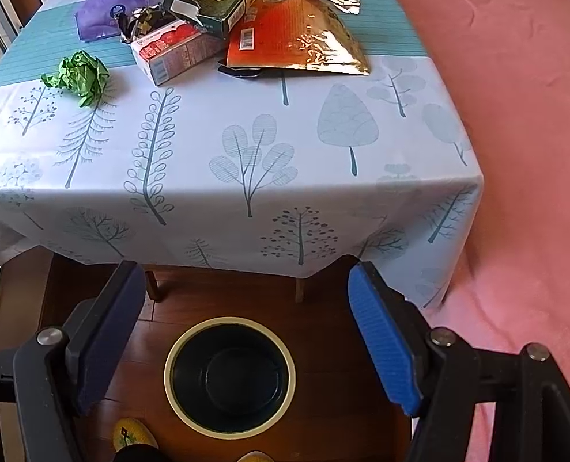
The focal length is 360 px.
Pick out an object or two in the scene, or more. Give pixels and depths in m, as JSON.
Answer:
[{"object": "orange foil bag", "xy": [294, 38], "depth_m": 0.333}, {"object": "red carton", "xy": [176, 52], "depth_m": 0.328}]

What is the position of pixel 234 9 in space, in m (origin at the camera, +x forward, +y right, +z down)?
(0.310, -0.049, -0.227)

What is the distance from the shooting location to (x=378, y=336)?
98mm

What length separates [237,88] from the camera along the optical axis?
34.0cm

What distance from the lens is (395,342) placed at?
0.087 meters

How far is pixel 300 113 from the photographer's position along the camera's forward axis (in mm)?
324

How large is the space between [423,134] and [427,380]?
0.932 feet

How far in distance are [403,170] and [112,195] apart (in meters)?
0.259

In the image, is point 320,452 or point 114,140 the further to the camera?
point 320,452

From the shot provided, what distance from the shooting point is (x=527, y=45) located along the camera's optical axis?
0.590 m

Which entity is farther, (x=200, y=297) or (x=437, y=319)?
(x=200, y=297)

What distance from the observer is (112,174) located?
29.7 centimetres

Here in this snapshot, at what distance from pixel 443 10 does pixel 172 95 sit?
0.659 metres

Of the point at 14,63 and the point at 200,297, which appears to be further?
the point at 200,297

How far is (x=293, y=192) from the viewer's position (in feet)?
0.944

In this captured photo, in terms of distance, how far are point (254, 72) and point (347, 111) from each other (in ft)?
0.346

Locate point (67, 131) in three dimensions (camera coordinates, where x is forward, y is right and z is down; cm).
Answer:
(32.2, -23.7, -10.2)

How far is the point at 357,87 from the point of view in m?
0.339
